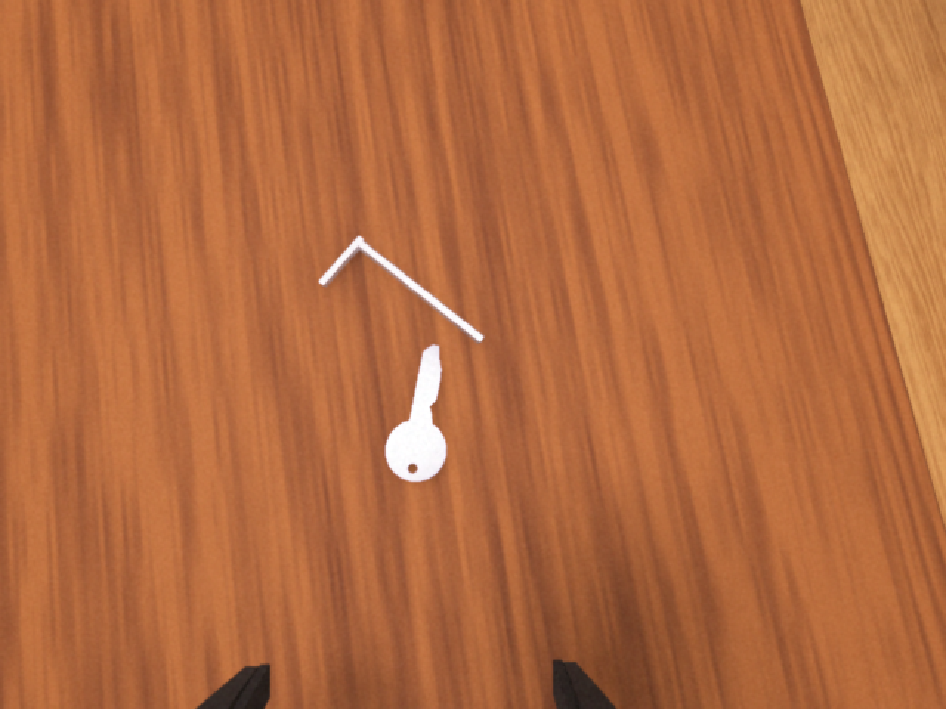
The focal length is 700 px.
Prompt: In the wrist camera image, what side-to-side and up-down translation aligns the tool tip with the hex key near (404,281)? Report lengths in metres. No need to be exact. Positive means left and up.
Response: 0.01, 0.10

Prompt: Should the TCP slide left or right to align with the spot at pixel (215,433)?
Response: left

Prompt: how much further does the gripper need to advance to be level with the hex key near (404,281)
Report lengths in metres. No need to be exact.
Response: 0.11

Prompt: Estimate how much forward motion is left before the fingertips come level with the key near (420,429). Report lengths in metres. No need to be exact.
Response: 0.10

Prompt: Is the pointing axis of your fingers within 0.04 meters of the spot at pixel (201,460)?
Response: No

